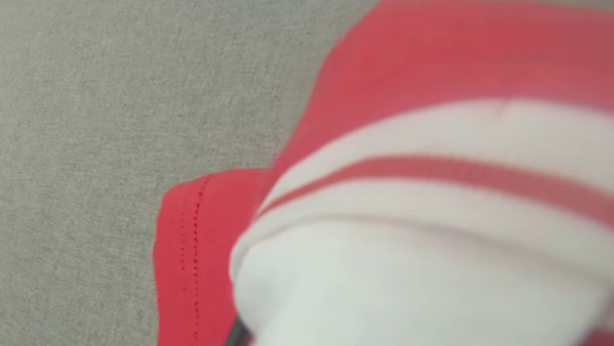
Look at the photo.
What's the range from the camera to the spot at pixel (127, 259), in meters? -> Approximately 0.189 m.
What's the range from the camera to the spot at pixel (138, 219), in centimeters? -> Approximately 19.3 cm.
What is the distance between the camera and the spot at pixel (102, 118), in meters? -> Approximately 0.235 m.
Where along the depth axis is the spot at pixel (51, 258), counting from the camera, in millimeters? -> Approximately 219 mm.
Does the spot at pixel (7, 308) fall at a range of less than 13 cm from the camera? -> No.
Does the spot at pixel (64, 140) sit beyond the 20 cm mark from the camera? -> Yes.
